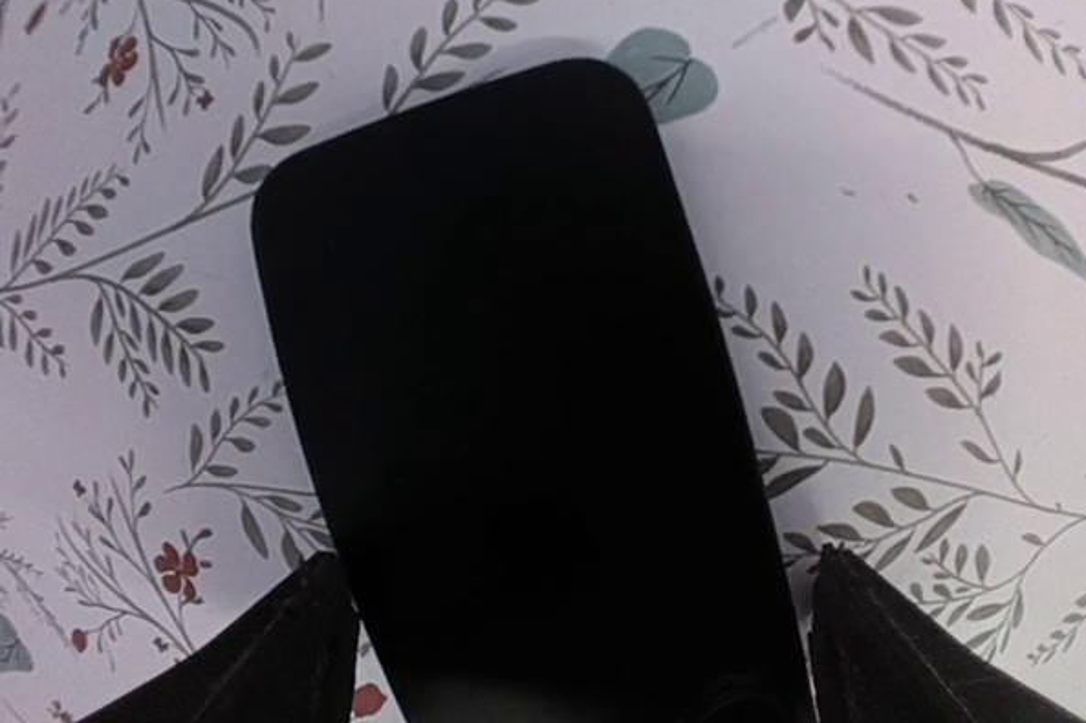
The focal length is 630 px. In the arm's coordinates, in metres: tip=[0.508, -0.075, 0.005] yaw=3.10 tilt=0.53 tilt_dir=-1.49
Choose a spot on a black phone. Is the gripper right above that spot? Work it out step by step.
Black phone: at (519, 412)
Going straight down, the gripper lands at: (582, 590)
Error right in the picture ≈ -0.009 m
Error up in the picture ≈ 0.031 m
Picture right, in the arm's axes = (cos(yaw), sin(yaw)) = (cos(3.10), sin(3.10)) = (-0.999, 0.042)
Picture up, in the arm's axes = (-sin(yaw), cos(yaw)) = (-0.042, -0.999)
Move = error right · picture right + error up · picture up = -0.009 · (-0.999, 0.042) + 0.031 · (-0.042, -0.999) = (0.008, -0.031) m
Target = tip + move = (0.508, -0.075) + (0.008, -0.031) = (0.516, -0.106) m
Distance to move = √(0.008² + (-0.031)²) = 0.032 m
Lined up (within 0.02 m)? 0.032 ≥ 0.02, so no
